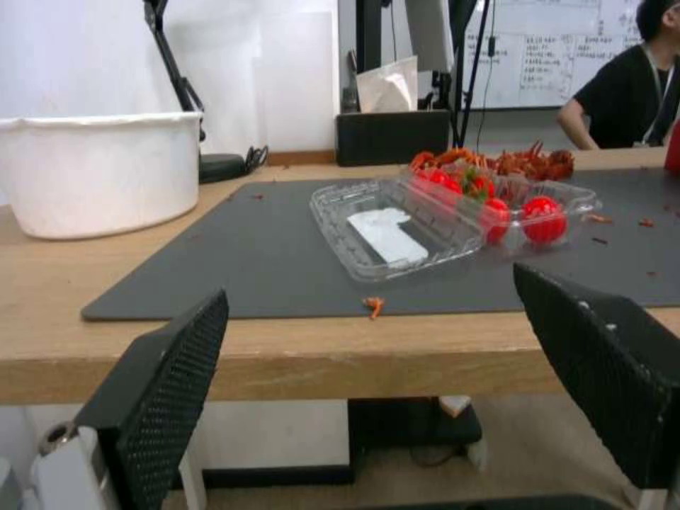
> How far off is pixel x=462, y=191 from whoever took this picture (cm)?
Approximately 36 cm
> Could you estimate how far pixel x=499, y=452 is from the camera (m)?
Approximately 1.13 m
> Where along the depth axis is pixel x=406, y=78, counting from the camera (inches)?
Approximately 28 in
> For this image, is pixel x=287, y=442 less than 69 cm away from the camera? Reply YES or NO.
NO
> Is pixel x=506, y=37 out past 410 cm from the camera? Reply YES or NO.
NO
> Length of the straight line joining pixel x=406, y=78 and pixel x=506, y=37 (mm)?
Approximately 2199 mm
